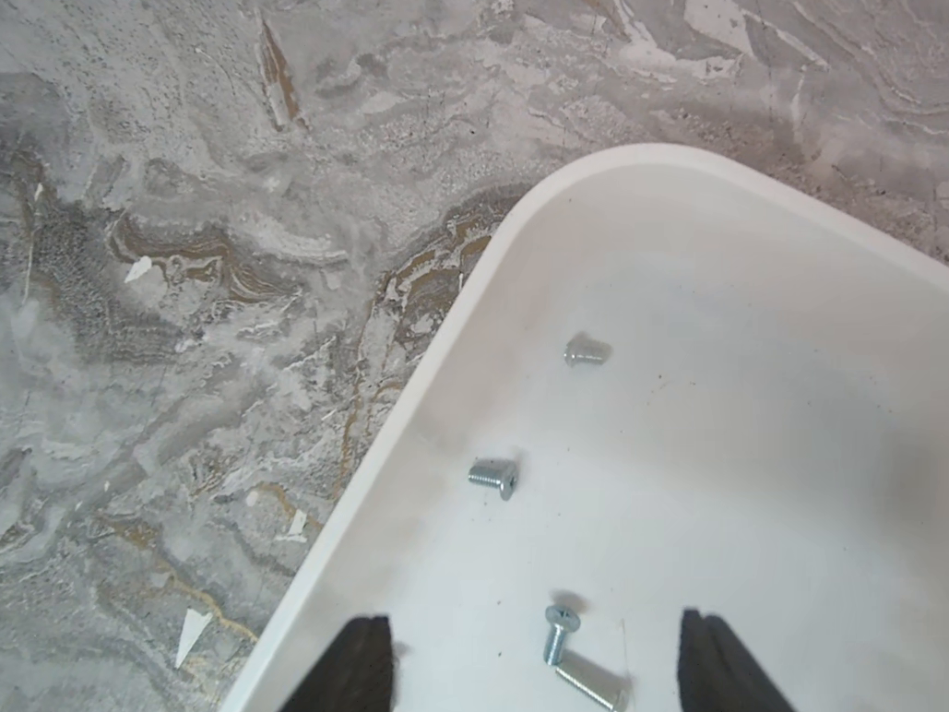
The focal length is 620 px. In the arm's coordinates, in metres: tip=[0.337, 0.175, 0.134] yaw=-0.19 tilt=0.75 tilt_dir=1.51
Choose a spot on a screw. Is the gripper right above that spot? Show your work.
Screw: at (560, 616)
Going straight down, the gripper lands at: (582, 557)
Error right in the picture ≈ -0.008 m
Error up in the picture ≈ -0.017 m
Picture right, in the arm's axes = (cos(yaw), sin(yaw)) = (cos(-0.19), sin(-0.19)) = (0.982, -0.189)
Picture up, in the arm's axes = (-sin(yaw), cos(yaw)) = (0.189, 0.982)
Move = error right × picture right + error up × picture up = -0.008 × (0.982, -0.189) + (-0.017) × (0.189, 0.982) = (-0.011, -0.015) m
Target = tip + move = (0.337, 0.175) + (-0.011, -0.015) = (0.326, 0.160) m
Distance to move = √((-0.011)² + (-0.015)²) = 0.019 m
Lined up (within 0.02 m)? 0.019 < 0.02, so yes
